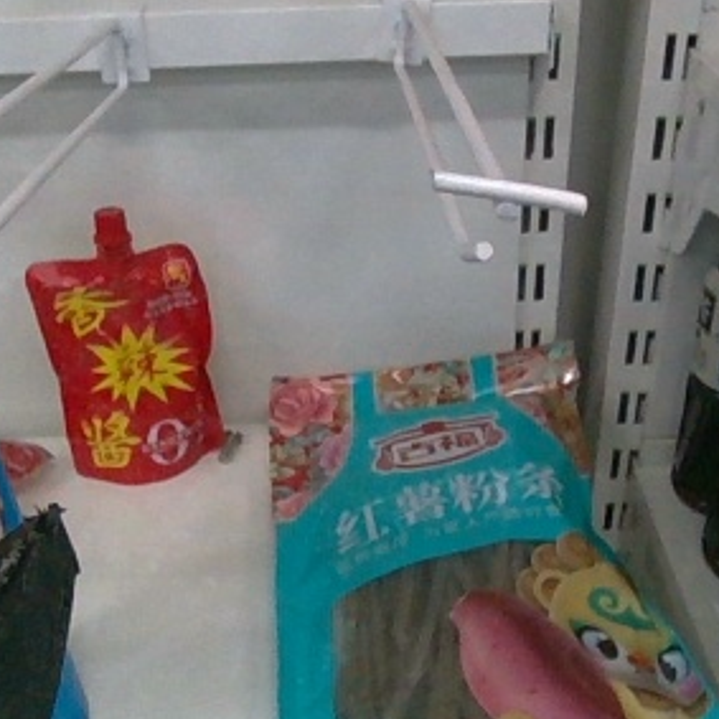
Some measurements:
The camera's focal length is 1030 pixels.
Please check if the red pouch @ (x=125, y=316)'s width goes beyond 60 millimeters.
yes
